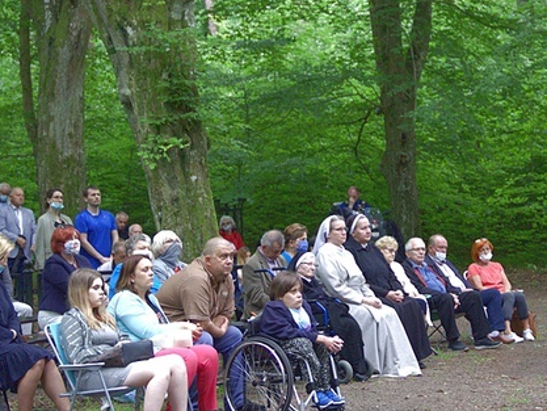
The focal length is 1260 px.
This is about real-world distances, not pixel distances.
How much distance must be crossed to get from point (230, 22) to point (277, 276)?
1329 cm

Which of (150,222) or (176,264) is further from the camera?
(150,222)

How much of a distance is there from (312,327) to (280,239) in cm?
221

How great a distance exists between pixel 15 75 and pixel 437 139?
10.8 metres

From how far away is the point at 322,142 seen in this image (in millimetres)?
22167

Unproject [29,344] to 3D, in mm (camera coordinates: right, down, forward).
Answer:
(-1639, 935, 8535)

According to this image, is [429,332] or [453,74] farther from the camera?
[453,74]

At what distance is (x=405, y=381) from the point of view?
1045 cm

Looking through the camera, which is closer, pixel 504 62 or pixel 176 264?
pixel 176 264

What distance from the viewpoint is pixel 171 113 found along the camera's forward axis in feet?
37.2

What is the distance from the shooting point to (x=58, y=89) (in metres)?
16.1

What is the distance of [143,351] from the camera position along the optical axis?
25.8 feet

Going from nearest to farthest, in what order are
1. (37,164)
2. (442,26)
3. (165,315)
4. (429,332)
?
(165,315) < (429,332) < (37,164) < (442,26)

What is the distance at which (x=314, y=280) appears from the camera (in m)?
10.8

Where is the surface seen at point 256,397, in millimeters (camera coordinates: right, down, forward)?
(-115, 1283, 8437)

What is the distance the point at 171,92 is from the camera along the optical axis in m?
11.3

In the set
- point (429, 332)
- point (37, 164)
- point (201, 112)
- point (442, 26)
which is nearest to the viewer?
point (201, 112)

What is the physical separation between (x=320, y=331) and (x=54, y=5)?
802cm

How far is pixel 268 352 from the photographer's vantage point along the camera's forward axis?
8.37 metres

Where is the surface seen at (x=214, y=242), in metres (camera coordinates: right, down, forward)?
(-0.41, 0.26, 8.84)

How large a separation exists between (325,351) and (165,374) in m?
1.68

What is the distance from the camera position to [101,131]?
23.2m

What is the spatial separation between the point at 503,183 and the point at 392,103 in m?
5.83
